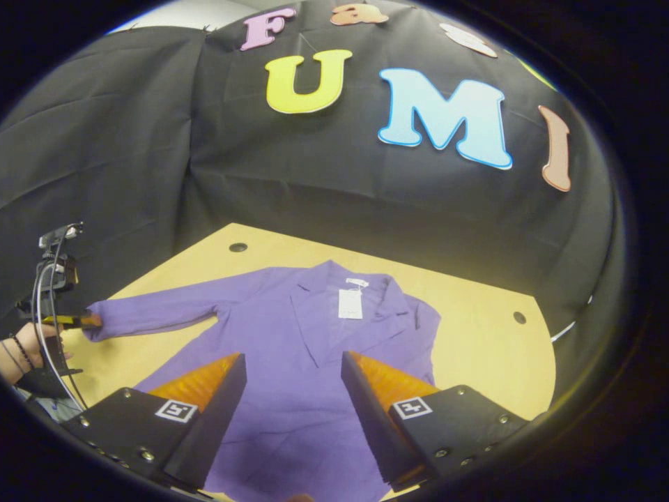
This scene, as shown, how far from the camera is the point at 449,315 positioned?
438 millimetres

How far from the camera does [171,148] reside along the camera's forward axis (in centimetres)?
63.2

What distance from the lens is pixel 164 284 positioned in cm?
38.7

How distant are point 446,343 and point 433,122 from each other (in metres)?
0.57

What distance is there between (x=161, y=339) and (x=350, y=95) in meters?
0.79

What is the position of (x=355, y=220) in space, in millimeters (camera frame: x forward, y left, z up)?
(647, -64, 100)

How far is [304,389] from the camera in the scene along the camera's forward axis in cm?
23.6

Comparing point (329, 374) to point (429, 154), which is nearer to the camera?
point (329, 374)

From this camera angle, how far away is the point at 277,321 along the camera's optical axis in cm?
36.1

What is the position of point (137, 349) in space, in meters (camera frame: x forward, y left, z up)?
(0.223, 0.313, -0.187)

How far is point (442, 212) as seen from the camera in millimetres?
545

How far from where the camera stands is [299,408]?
202 mm

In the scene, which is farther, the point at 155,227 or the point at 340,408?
the point at 155,227

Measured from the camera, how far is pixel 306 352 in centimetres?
31.5

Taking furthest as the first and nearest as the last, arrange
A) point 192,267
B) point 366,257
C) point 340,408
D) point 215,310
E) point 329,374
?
point 366,257
point 192,267
point 215,310
point 329,374
point 340,408

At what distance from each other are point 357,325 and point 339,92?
2.230 feet

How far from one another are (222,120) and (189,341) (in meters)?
0.83
